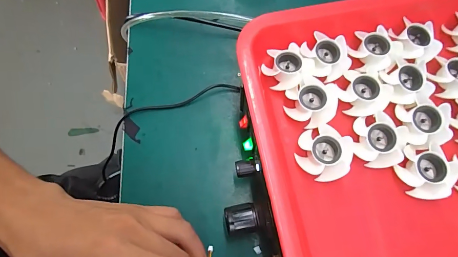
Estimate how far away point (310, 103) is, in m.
0.25
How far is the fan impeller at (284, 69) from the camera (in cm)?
26.9
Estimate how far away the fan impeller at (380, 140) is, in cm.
24.4
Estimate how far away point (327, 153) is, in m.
0.24
